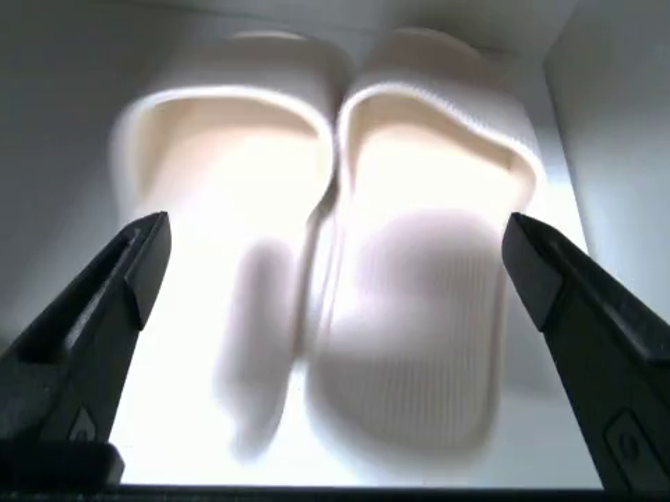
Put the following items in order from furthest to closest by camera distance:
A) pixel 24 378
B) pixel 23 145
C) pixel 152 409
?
pixel 23 145, pixel 152 409, pixel 24 378

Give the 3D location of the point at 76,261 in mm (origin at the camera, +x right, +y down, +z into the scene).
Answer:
(-114, 5, 192)

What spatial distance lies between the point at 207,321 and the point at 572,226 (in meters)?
0.167

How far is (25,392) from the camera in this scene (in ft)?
0.219

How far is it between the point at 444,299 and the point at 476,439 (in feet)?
0.164

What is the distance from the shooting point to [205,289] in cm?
17.1

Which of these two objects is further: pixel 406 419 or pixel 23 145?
pixel 23 145

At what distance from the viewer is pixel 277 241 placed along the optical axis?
0.604ft

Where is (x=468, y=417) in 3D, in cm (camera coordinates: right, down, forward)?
(4.4, 5.5, 15.3)

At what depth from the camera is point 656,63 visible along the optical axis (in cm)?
17.7

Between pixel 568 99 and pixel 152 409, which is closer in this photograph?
pixel 152 409

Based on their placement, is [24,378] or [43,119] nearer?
[24,378]

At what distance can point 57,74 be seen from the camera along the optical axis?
0.773ft

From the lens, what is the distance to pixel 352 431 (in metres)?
0.147

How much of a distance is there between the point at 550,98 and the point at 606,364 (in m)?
0.214

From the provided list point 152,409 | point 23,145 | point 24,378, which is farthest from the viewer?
point 23,145

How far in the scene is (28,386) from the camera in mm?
68

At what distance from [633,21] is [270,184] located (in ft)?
0.550

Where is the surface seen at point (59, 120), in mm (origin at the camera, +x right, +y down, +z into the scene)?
(-142, -67, 224)

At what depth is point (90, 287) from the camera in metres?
0.089

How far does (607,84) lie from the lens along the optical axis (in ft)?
0.680

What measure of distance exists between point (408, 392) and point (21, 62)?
0.260 metres
